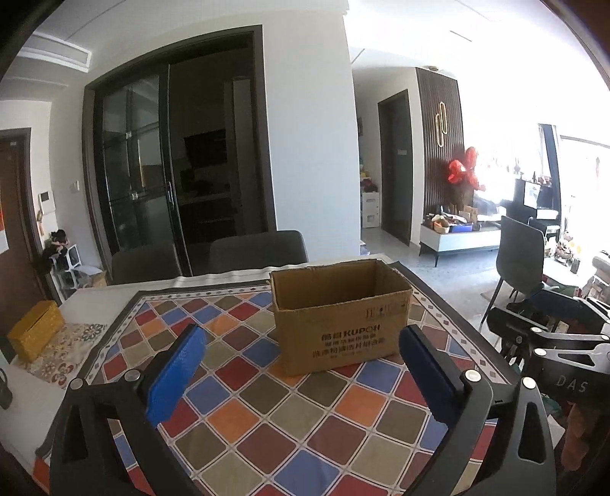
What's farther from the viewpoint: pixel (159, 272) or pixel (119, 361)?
pixel (159, 272)
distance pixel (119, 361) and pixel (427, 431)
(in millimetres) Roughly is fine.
648
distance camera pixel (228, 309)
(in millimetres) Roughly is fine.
614
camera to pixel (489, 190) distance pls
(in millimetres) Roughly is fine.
2332
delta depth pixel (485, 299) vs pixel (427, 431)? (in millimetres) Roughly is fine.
1387
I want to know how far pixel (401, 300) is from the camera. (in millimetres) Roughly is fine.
357
